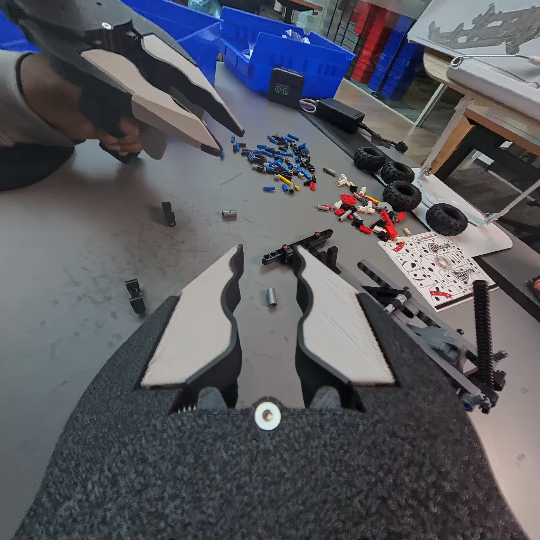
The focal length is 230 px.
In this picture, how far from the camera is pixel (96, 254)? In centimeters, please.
19.7 cm.
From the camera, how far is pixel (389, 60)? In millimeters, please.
3745 mm.
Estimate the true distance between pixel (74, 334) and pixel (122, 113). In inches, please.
6.5 in.
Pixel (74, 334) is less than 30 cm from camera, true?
Yes.
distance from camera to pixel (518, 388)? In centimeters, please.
21.4 cm.
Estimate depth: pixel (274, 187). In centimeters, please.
31.1 cm.
